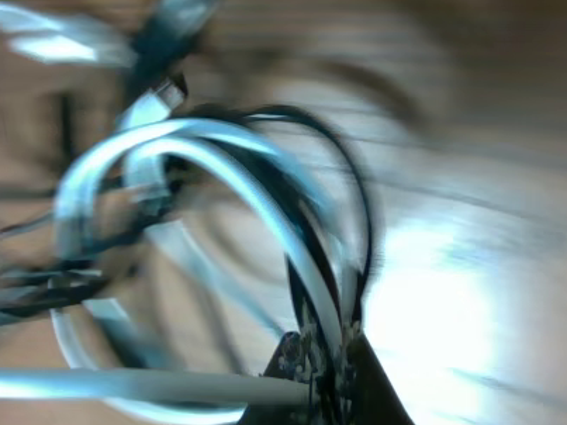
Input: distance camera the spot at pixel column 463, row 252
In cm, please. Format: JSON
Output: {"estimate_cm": 13.8}
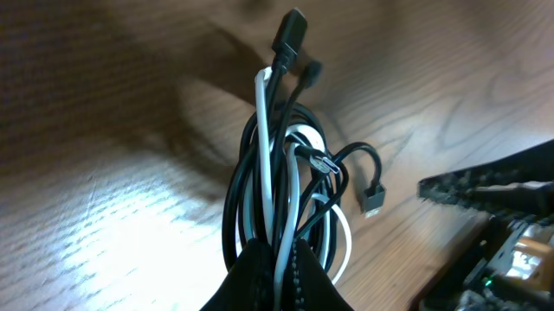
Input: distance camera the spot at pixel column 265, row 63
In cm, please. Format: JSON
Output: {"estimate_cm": 14.9}
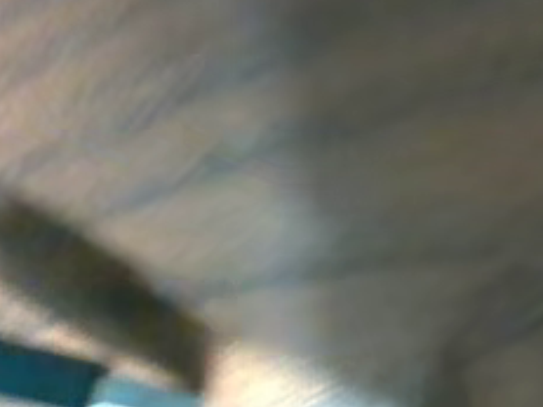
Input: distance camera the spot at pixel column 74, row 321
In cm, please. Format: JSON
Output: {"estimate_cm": 10.8}
